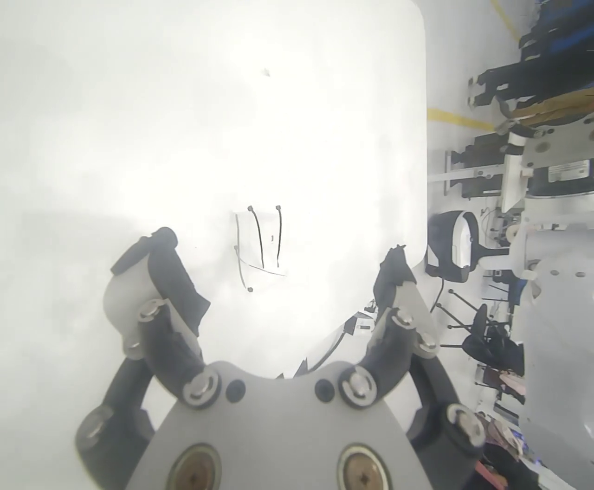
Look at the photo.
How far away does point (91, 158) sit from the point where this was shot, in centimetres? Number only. 17.6
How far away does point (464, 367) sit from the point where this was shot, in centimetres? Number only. 328.4
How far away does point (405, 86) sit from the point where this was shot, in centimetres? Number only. 45.5
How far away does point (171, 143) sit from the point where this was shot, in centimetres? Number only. 20.9
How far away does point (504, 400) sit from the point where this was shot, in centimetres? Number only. 337.8
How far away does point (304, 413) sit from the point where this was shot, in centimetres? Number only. 5.4
